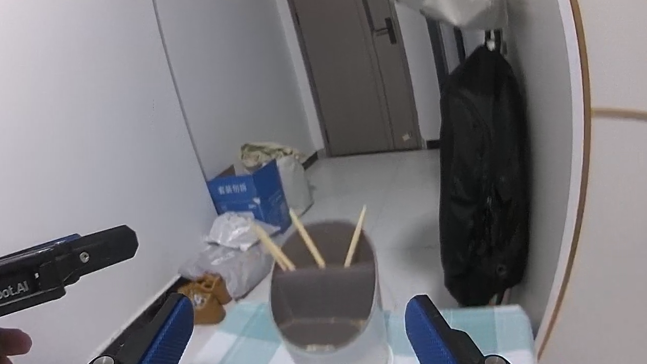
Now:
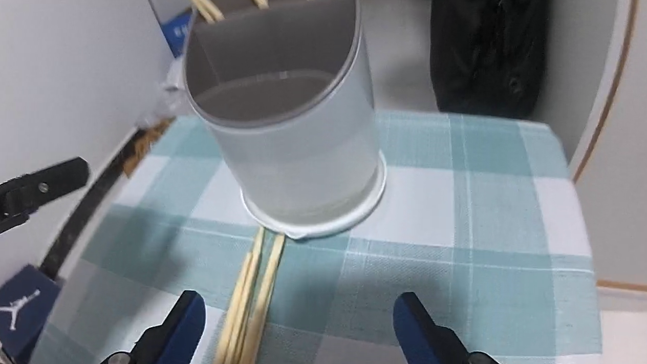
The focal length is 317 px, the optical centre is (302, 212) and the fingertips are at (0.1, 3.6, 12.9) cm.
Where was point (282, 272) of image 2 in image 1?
out of view
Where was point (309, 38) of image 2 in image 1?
[347, 291]
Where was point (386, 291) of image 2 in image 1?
out of view
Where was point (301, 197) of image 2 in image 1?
out of view
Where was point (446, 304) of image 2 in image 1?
out of view
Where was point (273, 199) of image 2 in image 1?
out of view
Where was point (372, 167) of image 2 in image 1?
[383, 362]
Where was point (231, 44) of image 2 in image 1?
[298, 290]
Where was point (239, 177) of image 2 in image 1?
out of view
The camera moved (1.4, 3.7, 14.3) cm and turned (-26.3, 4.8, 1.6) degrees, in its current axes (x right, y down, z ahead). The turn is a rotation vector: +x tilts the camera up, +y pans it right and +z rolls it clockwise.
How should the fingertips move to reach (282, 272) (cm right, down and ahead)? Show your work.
Match in image 1: out of view, so can't triangulate
Estimated depth ≈ 21.4 cm
Right of the camera = (x − centre x) × depth / focal length = (282 − 302) × 21.4 / 317 = -1.4 cm
Down from the camera = (y − centre y) × depth / focal length = (272 − 212) × 21.4 / 317 = 4.1 cm
Offset = (right, down, depth) − fingertips = (-1.4, 4.1, 21.4) − (0.1, 3.6, 12.9) = (-1.5, 0.5, 8.5) cm
Between the fingers? no
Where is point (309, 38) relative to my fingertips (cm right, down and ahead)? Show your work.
Match in image 1: (347, 291)
Lens distortion: too large to triangulate
Estimated depth ≈ 16.8 cm
Right of the camera ≈ 0.4 cm
Down from the camera ≈ -10.3 cm
Offset = (right, down, depth) − fingertips = (0.4, -10.3, 16.8) − (0.1, 3.6, 12.9) = (0.3, -13.9, 3.9) cm
Between the fingers? no
